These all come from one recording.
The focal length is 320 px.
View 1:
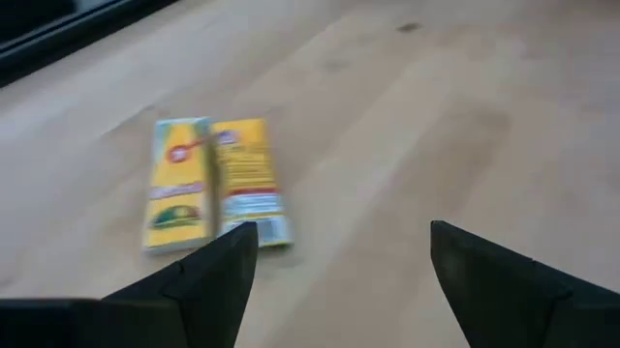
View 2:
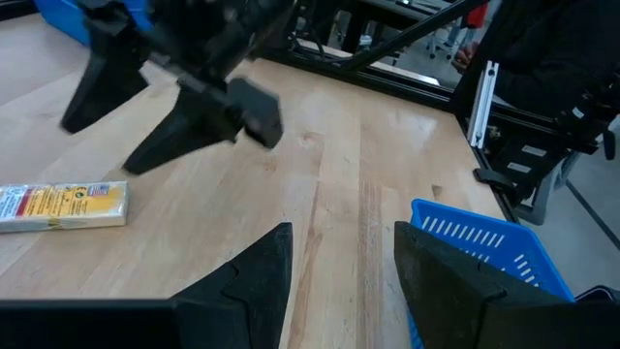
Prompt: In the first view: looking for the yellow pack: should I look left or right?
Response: left

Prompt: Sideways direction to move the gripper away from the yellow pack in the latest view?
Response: right

